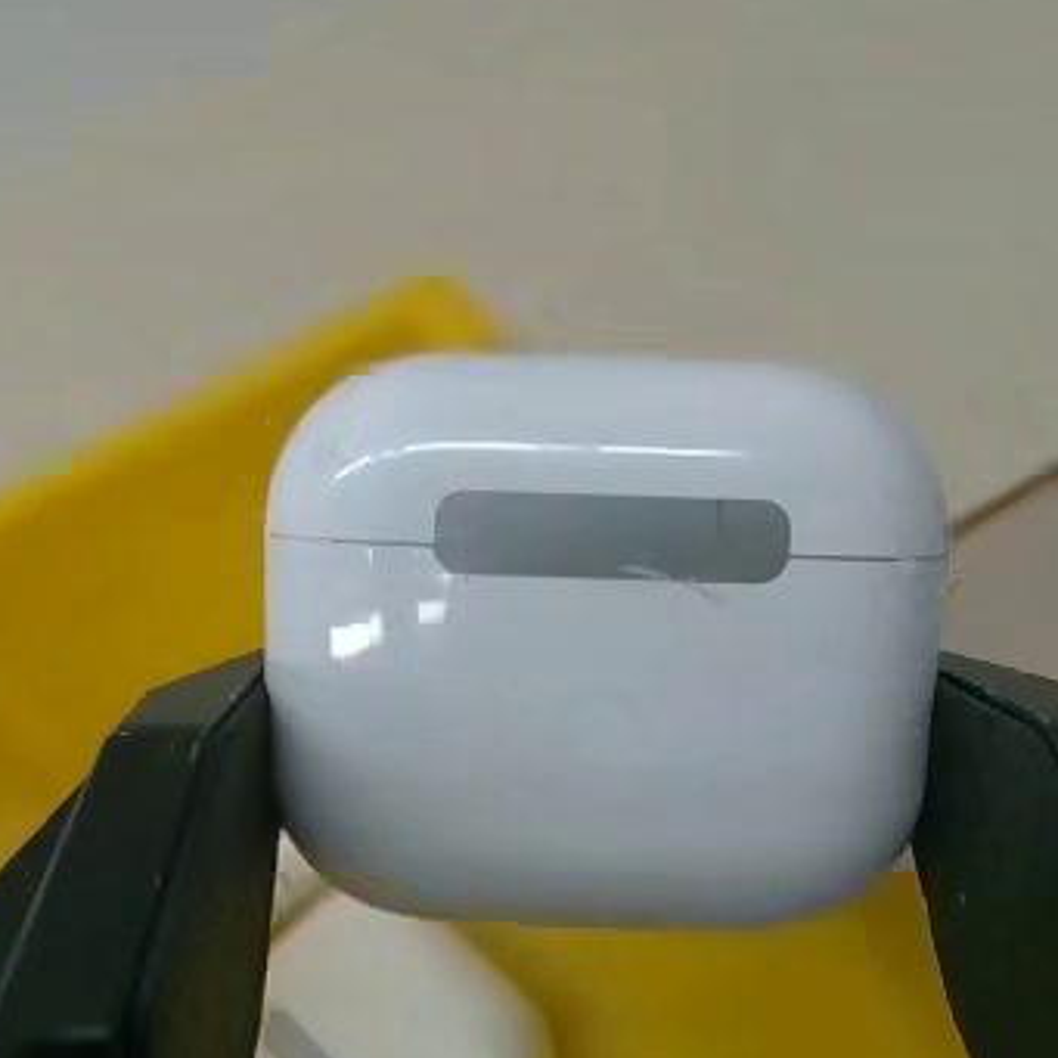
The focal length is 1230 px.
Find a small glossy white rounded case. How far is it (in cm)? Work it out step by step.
Pixel: (603, 609)
Opposite edges: (268, 639), (935, 639)
Size in the image = 935 - 268 = 667 px
Physical size: about 4.7 cm
Depth = focal length * physical size / size in the image = 1230 * 4.7 / 667 = 8.7 cm
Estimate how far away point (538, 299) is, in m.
0.311
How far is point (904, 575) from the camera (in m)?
0.084
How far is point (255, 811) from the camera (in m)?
0.090
